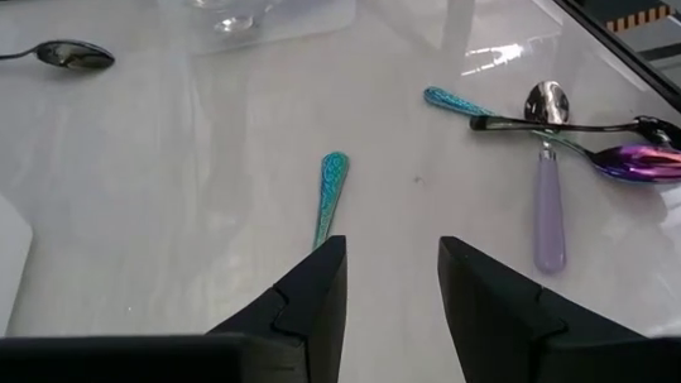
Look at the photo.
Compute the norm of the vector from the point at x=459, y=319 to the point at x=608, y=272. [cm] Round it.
around 23 cm

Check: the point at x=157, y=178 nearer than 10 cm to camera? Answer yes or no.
no

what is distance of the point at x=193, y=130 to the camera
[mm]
around 356 mm

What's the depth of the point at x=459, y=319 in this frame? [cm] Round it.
around 9 cm

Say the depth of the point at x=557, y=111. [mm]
around 321 mm

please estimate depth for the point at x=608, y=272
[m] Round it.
around 0.26 m

